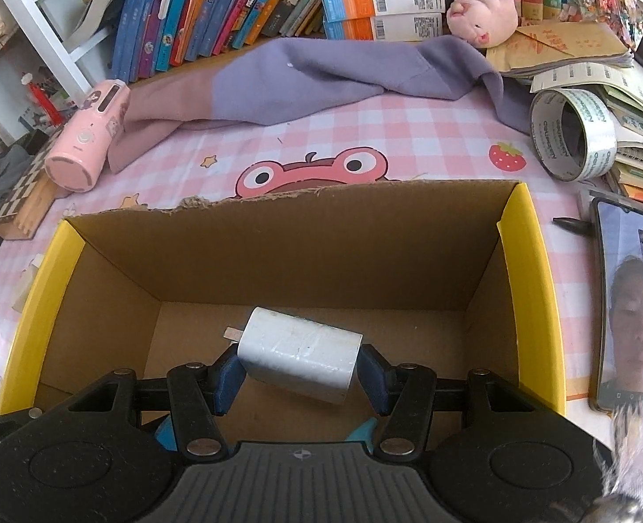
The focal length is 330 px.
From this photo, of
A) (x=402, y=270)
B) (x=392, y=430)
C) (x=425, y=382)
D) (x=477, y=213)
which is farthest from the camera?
(x=402, y=270)

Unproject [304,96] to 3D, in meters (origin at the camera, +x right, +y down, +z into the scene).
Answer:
(-0.017, -0.179, 0.325)

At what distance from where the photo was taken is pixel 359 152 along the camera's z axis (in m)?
0.29

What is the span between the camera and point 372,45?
31.7 cm

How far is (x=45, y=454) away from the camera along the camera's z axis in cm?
3.6

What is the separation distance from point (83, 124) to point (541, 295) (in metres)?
0.49

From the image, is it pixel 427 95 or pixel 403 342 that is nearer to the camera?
pixel 403 342

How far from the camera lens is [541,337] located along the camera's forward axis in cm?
8.1

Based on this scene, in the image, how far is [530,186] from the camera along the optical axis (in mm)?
240

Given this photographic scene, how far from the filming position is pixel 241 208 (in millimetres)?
133

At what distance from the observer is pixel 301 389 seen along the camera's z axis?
126mm

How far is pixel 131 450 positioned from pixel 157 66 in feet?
1.89

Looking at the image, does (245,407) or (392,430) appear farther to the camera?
(245,407)

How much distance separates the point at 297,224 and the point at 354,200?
0.03 m

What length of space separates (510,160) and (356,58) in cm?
19.7

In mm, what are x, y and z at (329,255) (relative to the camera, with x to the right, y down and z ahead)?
(4, -3, 156)

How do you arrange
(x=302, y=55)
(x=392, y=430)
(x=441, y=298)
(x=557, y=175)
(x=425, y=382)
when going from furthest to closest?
(x=302, y=55)
(x=557, y=175)
(x=441, y=298)
(x=425, y=382)
(x=392, y=430)

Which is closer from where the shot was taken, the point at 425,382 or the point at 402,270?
the point at 425,382

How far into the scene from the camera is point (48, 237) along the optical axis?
0.35 m

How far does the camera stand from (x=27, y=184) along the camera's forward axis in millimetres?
369

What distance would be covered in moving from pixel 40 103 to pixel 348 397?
2.317 feet

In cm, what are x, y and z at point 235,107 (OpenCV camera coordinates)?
(-9.2, -17.1, 32.7)

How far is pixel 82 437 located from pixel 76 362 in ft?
0.50
